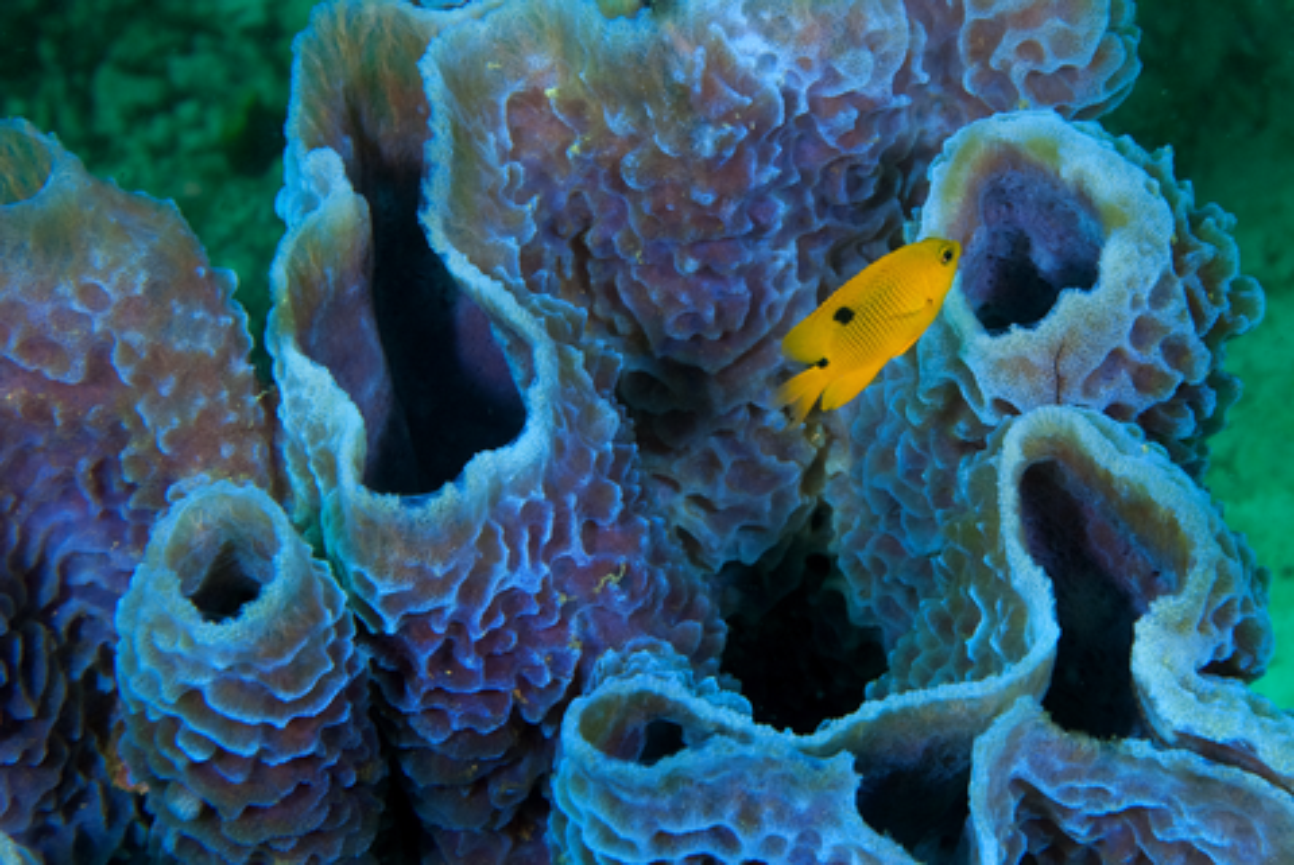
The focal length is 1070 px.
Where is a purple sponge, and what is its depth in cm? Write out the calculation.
Position in the image: (246, 691)
Edge pixels: (200, 489), (284, 860)
Apparent size = √((284 - 200)² + (860 - 489)²) = 380 px
True size ≈ 13.0 cm
Distance = focal length × true size / apparent size = 1070 × 13.0 / 380 = 36.6 cm
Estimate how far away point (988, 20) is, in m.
0.50
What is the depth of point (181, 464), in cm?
45.3
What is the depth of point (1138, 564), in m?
0.39
